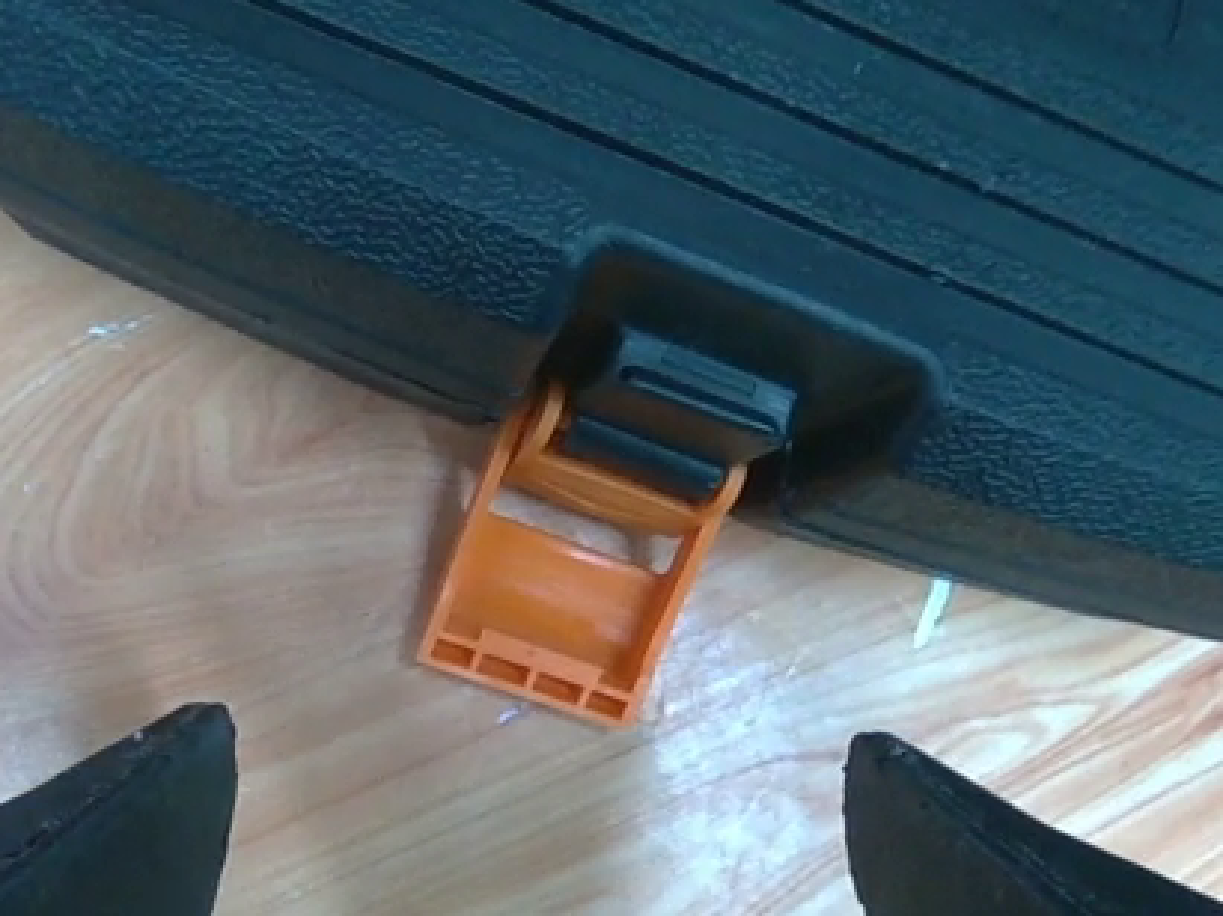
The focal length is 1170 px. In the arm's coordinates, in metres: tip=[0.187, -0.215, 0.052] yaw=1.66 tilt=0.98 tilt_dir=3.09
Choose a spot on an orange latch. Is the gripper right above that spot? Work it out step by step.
Orange latch: pixel (554, 623)
Where the gripper would land: (489, 740)
Gap right in the picture ~ 0.010 m
Gap up in the picture ~ 0.019 m
Picture right, in the arm's axes = (cos(yaw), sin(yaw)) = (cos(1.66), sin(1.66)) = (-0.089, 0.996)
Picture up, in the arm's axes = (-sin(yaw), cos(yaw)) = (-0.996, -0.089)
Move = gap right * picture right + gap up * picture up = 0.010 * (-0.089, 0.996) + 0.019 * (-0.996, -0.089) = (-0.020, 0.008) m
New position = tip + move = (0.187, -0.215) + (-0.020, 0.008) = (0.167, -0.207) m
Distance to move = sqrt((-0.020)**2 + 0.008**2) = 0.022 m
Lined up (within 0.02 m)? 0.022 >= 0.02, so no
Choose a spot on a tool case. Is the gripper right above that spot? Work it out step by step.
Tool case: pixel (1016, 221)
Where the gripper would land: (489, 740)
Gap right in the picture ~ 0.050 m
Gap up in the picture ~ 0.064 m
Picture right, in the arm's axes = (cos(yaw), sin(yaw)) = (cos(1.66), sin(1.66)) = (-0.089, 0.996)
Picture up, in the arm's axes = (-sin(yaw), cos(yaw)) = (-0.996, -0.089)
Move = gap right * picture right + gap up * picture up = 0.050 * (-0.089, 0.996) + 0.064 * (-0.996, -0.089) = (-0.068, 0.044) m
New position = tip + move = (0.187, -0.215) + (-0.068, 0.044) = (0.119, -0.171) m
Distance to move = sqrt((-0.068)**2 + 0.044**2) = 0.081 m
Lined up (within 0.02 m)? 0.081 >= 0.02, so no
